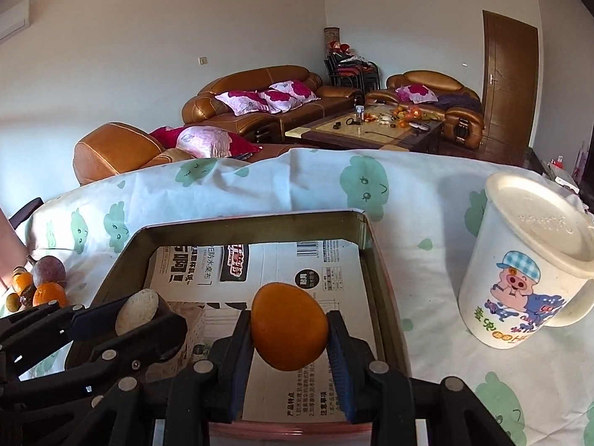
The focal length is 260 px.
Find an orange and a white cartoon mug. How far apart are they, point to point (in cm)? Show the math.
Orange: pixel (288, 323), depth ≈ 9.7 cm
White cartoon mug: pixel (502, 304), depth ≈ 10.9 cm
Gap in the image plane ≈ 12.5 cm
Depth gap = 10.9 - 9.7 = 1.2 cm
Distance = √(gap in the image plane² + depth gap²) = √(12.5² + 1.2²) = 12.6 cm
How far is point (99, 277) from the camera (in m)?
0.229
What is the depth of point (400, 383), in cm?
6.8
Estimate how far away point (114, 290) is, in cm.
16.7
